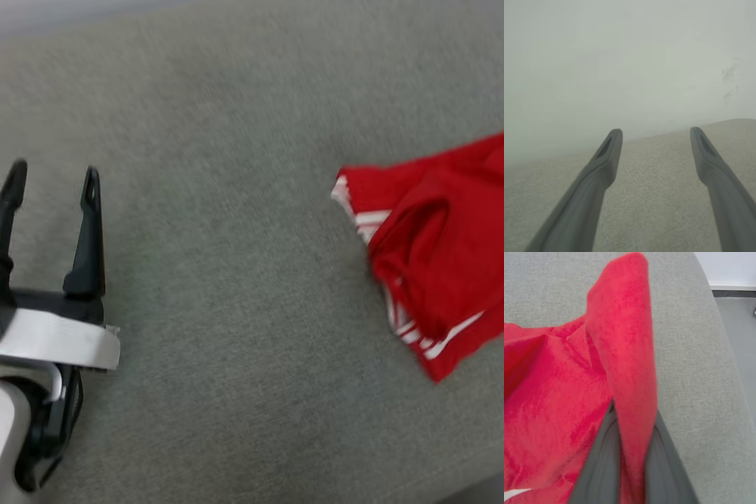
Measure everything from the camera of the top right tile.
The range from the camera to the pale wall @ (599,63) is 45.3 centimetres.
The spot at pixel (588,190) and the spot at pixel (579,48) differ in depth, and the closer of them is the spot at pixel (588,190).
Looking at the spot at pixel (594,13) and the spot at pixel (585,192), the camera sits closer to the spot at pixel (585,192).
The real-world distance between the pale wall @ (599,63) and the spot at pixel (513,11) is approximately 18.6 centimetres.
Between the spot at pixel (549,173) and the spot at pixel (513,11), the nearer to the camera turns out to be the spot at pixel (549,173).
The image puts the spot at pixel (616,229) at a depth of 20.6 centimetres.
